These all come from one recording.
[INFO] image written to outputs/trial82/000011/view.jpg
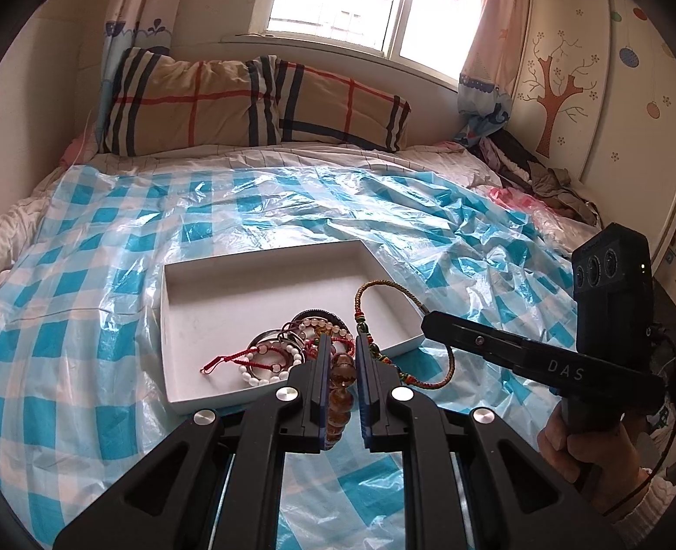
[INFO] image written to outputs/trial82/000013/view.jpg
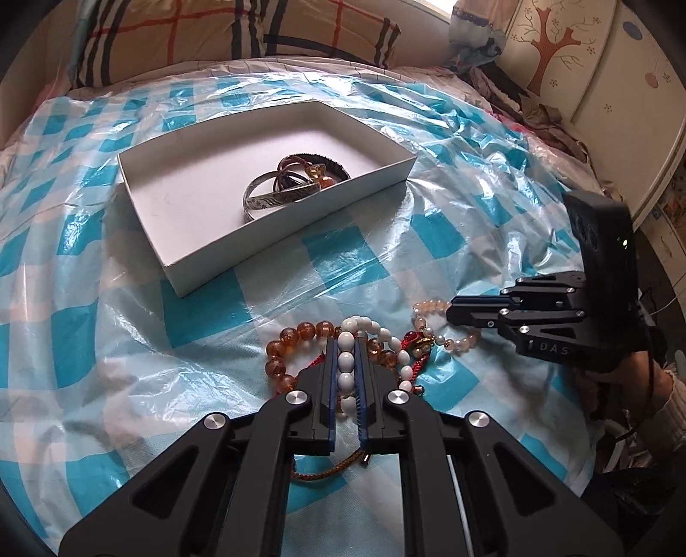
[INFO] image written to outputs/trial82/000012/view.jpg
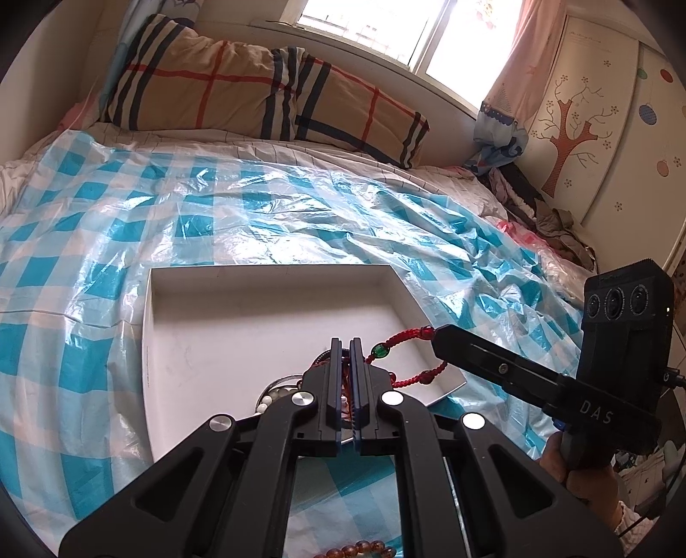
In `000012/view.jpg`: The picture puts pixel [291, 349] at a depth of 25 cm.
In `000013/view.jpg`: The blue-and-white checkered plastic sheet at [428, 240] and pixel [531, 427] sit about 20 cm from each other.
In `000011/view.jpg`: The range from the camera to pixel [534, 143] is 118 cm.
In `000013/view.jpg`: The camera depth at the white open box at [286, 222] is 19 cm.
